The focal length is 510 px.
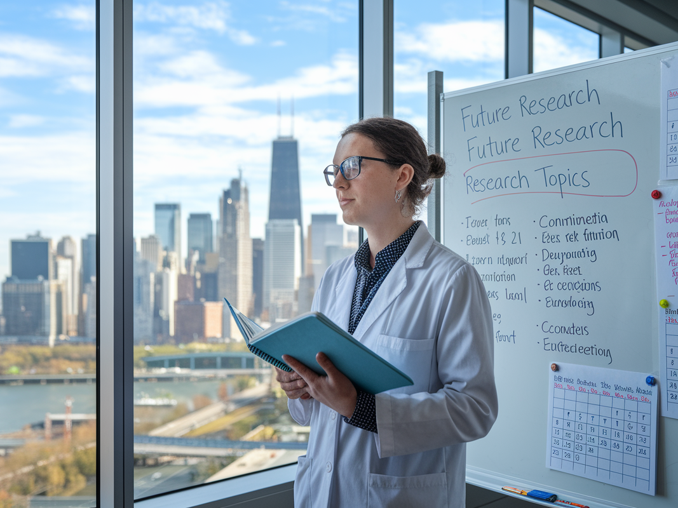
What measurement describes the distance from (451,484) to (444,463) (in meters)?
0.05

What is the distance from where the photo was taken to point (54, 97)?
1.74 meters

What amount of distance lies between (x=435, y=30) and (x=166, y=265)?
5.83 feet

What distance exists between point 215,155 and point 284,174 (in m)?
0.52

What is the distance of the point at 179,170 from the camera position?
2.50 metres

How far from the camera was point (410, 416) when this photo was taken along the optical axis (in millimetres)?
984

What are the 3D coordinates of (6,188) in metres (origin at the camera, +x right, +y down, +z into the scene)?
(-1.02, -0.20, 1.62)

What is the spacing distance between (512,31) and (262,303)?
6.58 feet

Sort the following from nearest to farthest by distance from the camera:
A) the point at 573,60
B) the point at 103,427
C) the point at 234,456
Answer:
the point at 103,427, the point at 234,456, the point at 573,60

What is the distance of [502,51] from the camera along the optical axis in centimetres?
261

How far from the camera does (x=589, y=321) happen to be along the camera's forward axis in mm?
1488

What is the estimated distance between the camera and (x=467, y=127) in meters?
1.85

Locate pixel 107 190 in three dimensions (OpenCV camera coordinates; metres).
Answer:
(-0.67, -0.18, 1.52)

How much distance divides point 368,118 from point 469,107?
692 millimetres

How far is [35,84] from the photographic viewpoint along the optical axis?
1.83 m

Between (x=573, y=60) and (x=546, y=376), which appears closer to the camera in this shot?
(x=546, y=376)

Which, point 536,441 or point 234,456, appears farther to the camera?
point 234,456

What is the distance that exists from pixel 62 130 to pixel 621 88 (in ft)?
5.64

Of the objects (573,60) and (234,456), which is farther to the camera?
(573,60)

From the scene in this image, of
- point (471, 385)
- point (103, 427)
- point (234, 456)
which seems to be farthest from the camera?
point (234, 456)

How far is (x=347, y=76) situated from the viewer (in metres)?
2.39

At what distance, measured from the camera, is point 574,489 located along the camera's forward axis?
1.47 meters

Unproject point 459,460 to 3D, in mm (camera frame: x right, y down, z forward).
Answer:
(271, 465, 1140)
